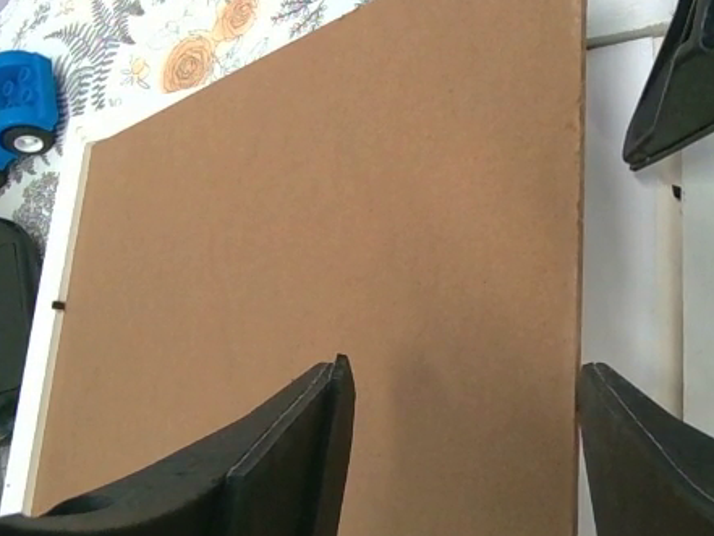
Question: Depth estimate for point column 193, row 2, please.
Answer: It's about 0.41 m away.

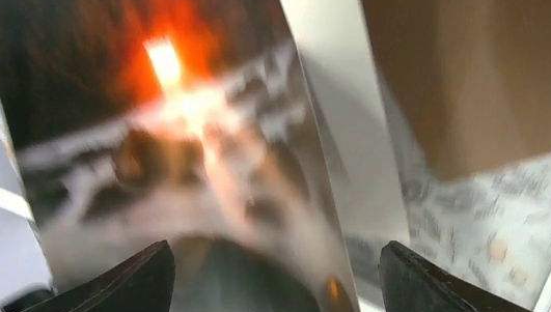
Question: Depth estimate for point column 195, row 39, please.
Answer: It's about 0.26 m away.

